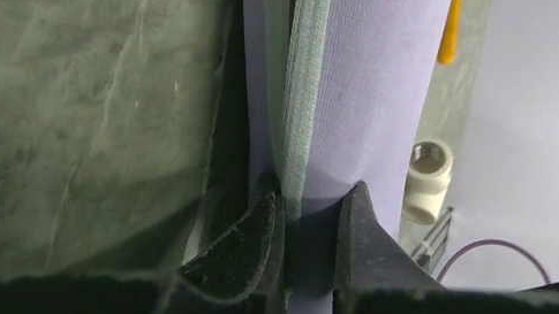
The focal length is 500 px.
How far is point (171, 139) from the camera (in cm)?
13.2
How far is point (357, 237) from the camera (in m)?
0.10
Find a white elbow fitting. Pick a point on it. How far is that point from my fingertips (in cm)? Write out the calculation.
Where the fingertips would meet: pixel (324, 188), depth ≈ 14.9 cm
White elbow fitting: pixel (429, 171), depth ≈ 36.9 cm
Ahead = object depth - fingertip depth = 36.9 - 14.9 = 22.0 cm
Right of the fingertips ≈ 6.9 cm
Down from the fingertips ≈ 1.4 cm
Total distance = sqrt(ahead^2 + right^2 + down^2) = sqrt(22.0^2 + 6.9^2 + 1.4^2) = 23.1 cm
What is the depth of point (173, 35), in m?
0.12
